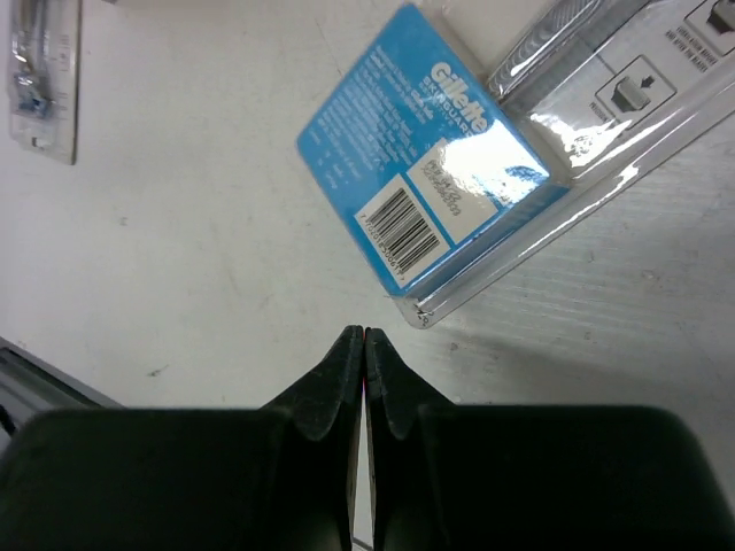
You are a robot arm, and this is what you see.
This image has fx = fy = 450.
Seen from the camera, the spot at pixel x=565, y=144 lies at a depth of 14.9 centimetres.
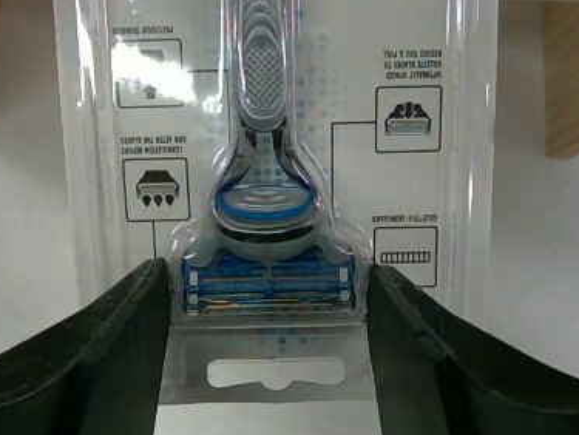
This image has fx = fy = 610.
Seen from the camera, the spot at pixel x=428, y=158 lies at a depth of 15.0 centimetres.
